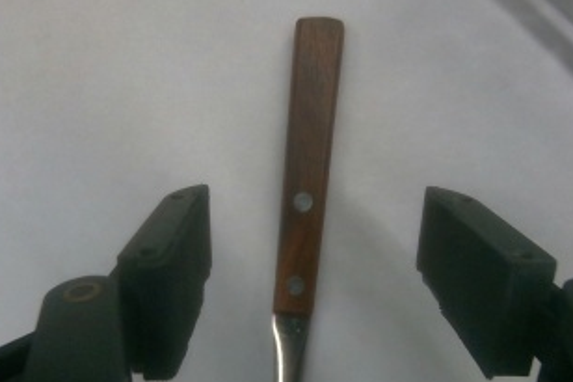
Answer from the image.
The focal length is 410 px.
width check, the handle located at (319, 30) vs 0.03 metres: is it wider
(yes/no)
no

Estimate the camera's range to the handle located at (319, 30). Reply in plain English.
Measured from the camera, the handle located at (319, 30) is 13.3 centimetres away.

